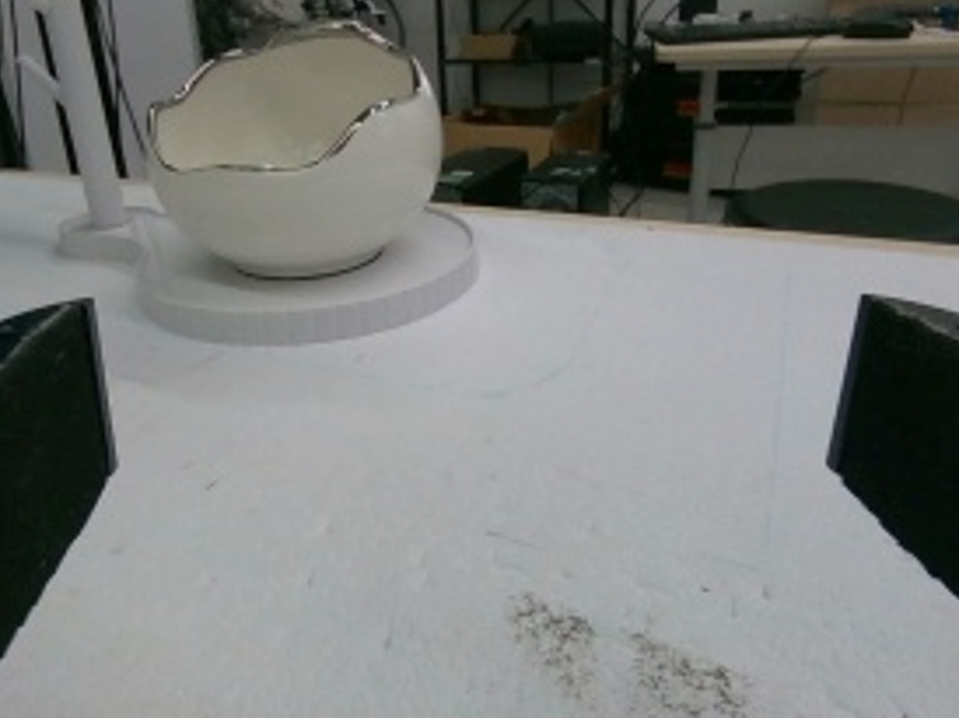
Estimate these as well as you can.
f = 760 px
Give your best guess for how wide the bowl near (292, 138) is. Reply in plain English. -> About 12.2 cm, judging by the image.
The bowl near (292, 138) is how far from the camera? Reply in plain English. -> Around 39.5 cm.
